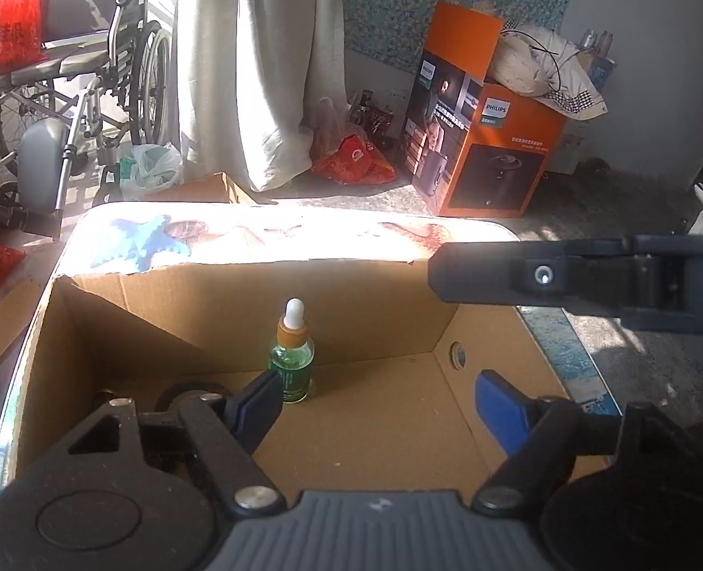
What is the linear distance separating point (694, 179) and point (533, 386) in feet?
12.993

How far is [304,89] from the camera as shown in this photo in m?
1.288

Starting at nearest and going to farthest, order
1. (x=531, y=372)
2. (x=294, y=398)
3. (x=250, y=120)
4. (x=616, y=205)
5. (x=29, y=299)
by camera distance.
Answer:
(x=531, y=372)
(x=294, y=398)
(x=29, y=299)
(x=250, y=120)
(x=616, y=205)

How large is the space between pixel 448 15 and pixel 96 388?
153.3cm

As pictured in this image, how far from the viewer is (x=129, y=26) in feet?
3.253

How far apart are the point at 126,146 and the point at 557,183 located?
2.066 m

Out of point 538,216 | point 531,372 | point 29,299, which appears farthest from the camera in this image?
point 538,216

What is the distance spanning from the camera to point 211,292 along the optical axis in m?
0.267

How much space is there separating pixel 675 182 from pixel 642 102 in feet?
3.605

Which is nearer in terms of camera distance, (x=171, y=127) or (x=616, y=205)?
(x=171, y=127)

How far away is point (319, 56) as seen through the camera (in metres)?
1.162

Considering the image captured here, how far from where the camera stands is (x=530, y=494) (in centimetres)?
5.9

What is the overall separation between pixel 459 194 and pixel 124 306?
1354mm

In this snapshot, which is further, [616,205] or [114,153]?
[616,205]

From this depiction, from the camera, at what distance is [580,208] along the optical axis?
1.859 meters

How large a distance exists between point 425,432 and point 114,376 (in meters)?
0.256

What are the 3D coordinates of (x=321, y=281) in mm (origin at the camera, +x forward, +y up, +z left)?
(285, 3, 21)

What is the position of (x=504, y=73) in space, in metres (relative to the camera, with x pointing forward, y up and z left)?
(1.131, 0.680, -0.481)

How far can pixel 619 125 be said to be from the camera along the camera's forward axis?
2.176 meters

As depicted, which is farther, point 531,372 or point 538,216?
point 538,216

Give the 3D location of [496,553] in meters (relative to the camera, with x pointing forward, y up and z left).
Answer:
(0.046, -0.038, -0.020)

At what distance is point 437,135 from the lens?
1.426 metres

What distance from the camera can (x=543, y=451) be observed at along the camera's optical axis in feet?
0.237
